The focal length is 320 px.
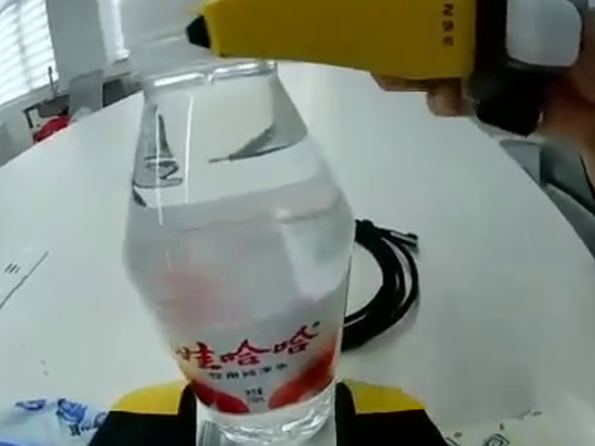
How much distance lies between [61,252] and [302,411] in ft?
0.942

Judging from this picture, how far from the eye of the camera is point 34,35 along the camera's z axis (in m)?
1.975

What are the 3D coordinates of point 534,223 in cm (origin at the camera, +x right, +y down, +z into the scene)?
(24.6, -0.2, 27.0)

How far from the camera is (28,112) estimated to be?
1.932 meters

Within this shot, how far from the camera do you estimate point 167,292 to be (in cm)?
6.6

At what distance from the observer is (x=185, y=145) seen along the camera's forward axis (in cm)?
6.1

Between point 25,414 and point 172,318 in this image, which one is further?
point 25,414

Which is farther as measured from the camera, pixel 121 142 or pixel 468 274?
pixel 121 142

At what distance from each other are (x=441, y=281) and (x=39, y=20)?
3.642m

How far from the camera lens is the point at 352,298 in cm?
20.8

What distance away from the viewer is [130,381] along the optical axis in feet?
0.509

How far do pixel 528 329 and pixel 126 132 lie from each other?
73.5 cm

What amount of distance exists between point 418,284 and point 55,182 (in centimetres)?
53.1

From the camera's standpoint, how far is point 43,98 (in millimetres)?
2318

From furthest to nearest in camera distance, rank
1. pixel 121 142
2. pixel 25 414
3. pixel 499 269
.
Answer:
pixel 121 142
pixel 499 269
pixel 25 414

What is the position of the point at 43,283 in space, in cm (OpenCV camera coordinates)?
(-22.8, 5.3, 22.4)

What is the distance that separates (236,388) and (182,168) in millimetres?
65

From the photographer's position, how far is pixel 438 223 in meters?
0.275

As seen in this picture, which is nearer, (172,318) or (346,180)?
(172,318)

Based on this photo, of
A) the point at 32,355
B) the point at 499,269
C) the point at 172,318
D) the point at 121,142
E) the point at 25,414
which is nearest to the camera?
the point at 172,318

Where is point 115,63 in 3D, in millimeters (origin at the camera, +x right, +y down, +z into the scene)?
(-1443, -1318, 2097)

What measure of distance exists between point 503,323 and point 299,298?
0.596ft

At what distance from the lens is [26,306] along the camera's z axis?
0.199 m
